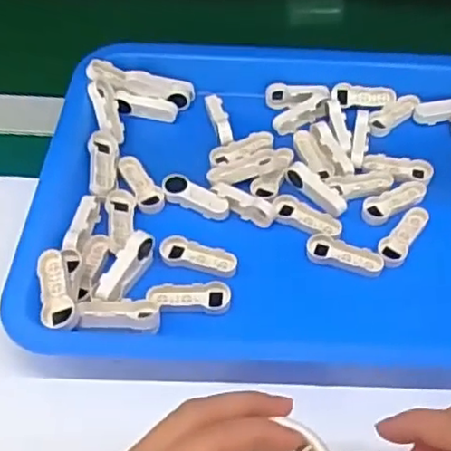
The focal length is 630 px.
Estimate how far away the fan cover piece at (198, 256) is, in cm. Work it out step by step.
Edge pixels: (159, 247), (237, 264)
Real span ≈ 5.2 cm
Apparent span = √((237 - 159)² + (264 - 247)²) = 80 px
Distance = focal length · real span / apparent span = 630 · 5.2 / 80 = 41.0 cm
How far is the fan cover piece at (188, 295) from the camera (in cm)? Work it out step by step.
Edge pixels: (145, 297), (231, 297)
Real span ≈ 5.2 cm
Apparent span = 231 - 145 = 86 px
Distance = focal length · real span / apparent span = 630 · 5.2 / 86 = 38.1 cm
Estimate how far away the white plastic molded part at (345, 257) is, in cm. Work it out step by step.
Edge pixels: (306, 245), (384, 265)
Real span ≈ 5.3 cm
Apparent span = √((384 - 306)² + (265 - 245)²) = 81 px
Distance = focal length · real span / apparent span = 630 · 5.3 / 81 = 41.2 cm
